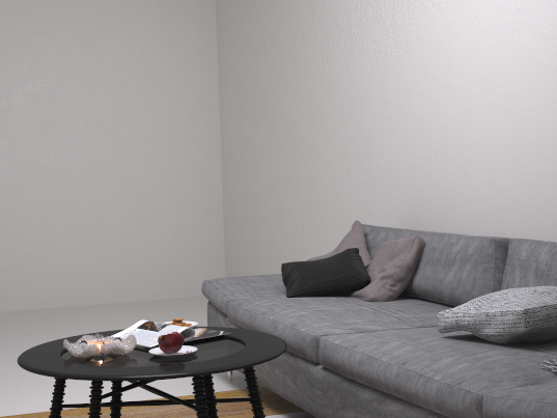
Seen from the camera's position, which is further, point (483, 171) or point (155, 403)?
point (483, 171)

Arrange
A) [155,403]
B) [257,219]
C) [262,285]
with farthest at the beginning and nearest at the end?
[257,219], [262,285], [155,403]

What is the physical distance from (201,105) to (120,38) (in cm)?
93

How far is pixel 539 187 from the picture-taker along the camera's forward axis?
4.07 meters

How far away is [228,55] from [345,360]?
5.16 m

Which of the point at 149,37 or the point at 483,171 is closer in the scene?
the point at 483,171

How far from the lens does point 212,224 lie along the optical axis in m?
8.31

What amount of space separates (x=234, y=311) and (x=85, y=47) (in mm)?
4211

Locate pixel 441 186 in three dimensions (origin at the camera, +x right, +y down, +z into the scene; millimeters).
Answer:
(845, -121, 4823)

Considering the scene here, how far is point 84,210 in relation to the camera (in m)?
7.89

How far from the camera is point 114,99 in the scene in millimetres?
7970

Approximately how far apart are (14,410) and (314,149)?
2867 mm

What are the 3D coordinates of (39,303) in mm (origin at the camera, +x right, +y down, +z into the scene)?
(-2030, 802, 7777)

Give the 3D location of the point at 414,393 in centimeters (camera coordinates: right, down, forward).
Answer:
(40, 55, 279)

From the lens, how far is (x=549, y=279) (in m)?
3.47

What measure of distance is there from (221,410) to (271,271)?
10.3 ft

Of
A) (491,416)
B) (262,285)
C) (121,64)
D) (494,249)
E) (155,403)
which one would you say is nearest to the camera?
(491,416)

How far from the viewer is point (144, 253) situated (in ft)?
26.6

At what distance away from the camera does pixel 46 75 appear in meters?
7.75

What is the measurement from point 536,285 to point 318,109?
2.97 m

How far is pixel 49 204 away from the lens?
7.79 metres

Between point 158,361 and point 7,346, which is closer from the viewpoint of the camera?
point 158,361

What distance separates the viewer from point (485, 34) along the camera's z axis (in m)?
4.37
